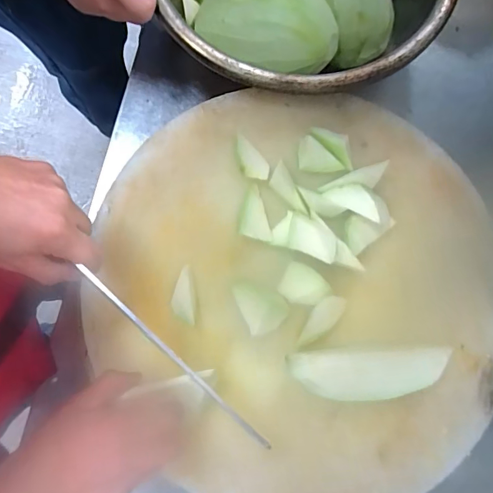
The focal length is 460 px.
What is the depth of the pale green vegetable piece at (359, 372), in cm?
41.7
